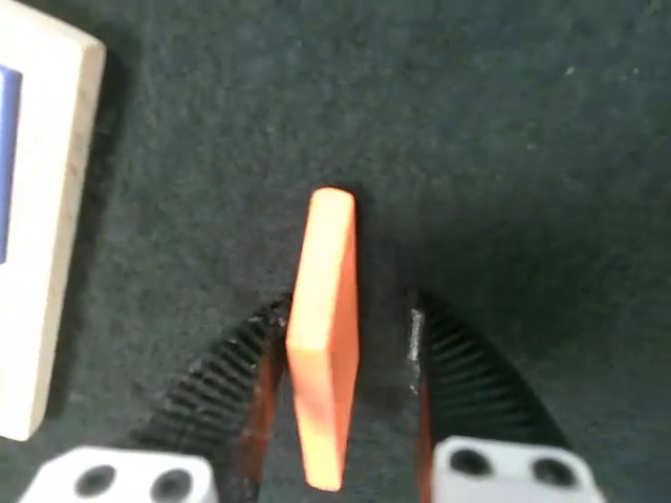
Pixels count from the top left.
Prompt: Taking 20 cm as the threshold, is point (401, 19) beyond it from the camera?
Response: No.

